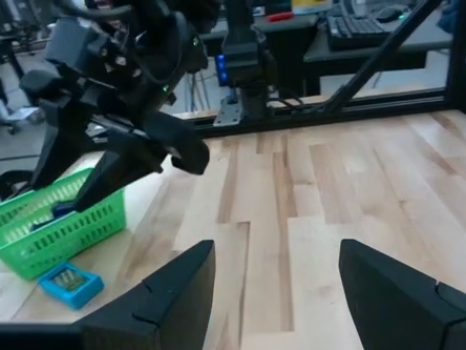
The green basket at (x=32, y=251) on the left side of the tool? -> Yes.
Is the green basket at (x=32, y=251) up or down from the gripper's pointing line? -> Move down.
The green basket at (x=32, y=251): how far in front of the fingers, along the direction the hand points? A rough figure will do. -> Estimated 0.22 m.
